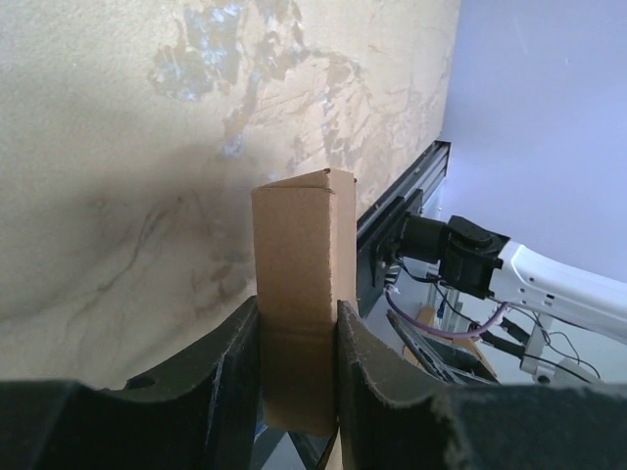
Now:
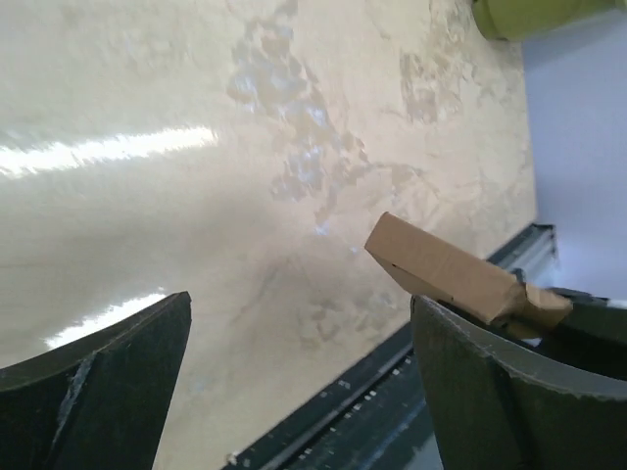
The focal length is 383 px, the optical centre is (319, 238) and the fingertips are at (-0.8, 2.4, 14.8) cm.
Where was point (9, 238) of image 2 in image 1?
out of view
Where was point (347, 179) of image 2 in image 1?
[273, 69]
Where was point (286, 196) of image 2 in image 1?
[179, 89]
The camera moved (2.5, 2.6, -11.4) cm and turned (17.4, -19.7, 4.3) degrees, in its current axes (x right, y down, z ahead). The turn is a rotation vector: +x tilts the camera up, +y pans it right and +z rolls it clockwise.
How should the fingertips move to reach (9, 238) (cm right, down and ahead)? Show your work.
Same point in image 1: out of view, so can't triangulate
Depth by eye ~ 19.5 cm
Right of the camera ~ -16.0 cm
Down from the camera ~ 0.0 cm
From the fingertips = (right, down, depth) - fingertips = (-16.0, 0.0, 19.5) - (-0.8, 2.4, 14.8) = (-15.2, -2.4, 4.7) cm
Between the fingers? no
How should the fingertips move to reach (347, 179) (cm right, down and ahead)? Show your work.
Same point in image 1: (273, 69)
Lens distortion: small
Corrected for the turn = (273, 69) rotated by (-17.4, 19.7, -4.3) degrees = (398, 193)
Shift in x = 398 - 347 = 51 px
Pixels from centre = 398 - 319 = 79 px
Depth = (focal length * move right - pixels from centre * move ahead) / shift = (383 * 2.5 - 79 * (-11.4)) / 51 = (957.5 - (-900.6)) / 51 = 1858.1 / 51 = 36.4 cm
Right of the camera = (x - centre x) * depth / focal length = (347 - 319) * 36.4 / 383 = 2.7 cm
Down from the camera = (y - centre y) * depth / focal length = (179 - 238) * 36.4 / 383 = -5.6 cm
From the fingertips = (right, down, depth) - fingertips = (2.7, -5.6, 36.4) - (-0.8, 2.4, 14.8) = (3.5, -8.0, 21.6) cm
Between the fingers? no
